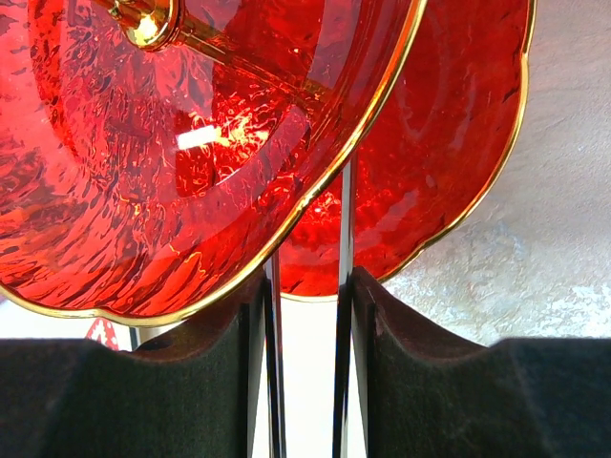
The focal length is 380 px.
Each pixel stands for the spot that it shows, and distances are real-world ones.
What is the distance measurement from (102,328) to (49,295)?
0.239 metres

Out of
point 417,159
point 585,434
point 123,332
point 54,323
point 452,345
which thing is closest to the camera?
point 585,434

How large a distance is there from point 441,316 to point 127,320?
0.166m

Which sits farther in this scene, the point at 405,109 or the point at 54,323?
the point at 54,323

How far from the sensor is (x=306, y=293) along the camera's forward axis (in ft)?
0.654

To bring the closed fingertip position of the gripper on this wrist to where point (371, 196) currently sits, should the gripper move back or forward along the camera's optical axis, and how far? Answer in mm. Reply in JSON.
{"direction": "forward", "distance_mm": 54}

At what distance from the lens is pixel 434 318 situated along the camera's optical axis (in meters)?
0.211

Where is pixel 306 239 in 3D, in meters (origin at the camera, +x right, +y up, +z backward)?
(-0.003, -0.003, -0.220)

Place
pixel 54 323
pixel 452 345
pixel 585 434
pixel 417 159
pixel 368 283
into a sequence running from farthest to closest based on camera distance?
1. pixel 54 323
2. pixel 417 159
3. pixel 368 283
4. pixel 452 345
5. pixel 585 434

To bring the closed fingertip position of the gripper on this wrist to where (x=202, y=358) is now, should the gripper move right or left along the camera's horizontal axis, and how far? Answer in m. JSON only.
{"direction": "left", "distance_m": 0.017}

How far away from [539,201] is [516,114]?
5.6 cm

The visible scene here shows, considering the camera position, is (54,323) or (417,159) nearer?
(417,159)

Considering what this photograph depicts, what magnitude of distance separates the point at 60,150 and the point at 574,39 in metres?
0.226

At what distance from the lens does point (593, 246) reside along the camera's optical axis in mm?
177

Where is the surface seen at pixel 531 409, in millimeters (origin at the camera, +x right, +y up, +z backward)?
(19, -15, -32)

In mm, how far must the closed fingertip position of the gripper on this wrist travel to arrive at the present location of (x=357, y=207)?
68

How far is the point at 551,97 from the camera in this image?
0.578 ft

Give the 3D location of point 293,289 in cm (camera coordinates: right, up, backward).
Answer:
(-1.0, -3.0, -20.4)

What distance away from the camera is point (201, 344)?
7.4 centimetres

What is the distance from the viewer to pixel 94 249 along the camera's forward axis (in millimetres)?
123

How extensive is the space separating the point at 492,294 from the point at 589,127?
92 mm

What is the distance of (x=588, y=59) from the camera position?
0.169 m

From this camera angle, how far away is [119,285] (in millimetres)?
110

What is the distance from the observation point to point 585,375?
0.105 feet

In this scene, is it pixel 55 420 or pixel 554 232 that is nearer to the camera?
pixel 55 420

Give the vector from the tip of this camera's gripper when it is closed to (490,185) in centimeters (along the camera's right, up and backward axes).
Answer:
(7.5, 3.6, -0.5)

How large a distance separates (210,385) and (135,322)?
0.044 metres
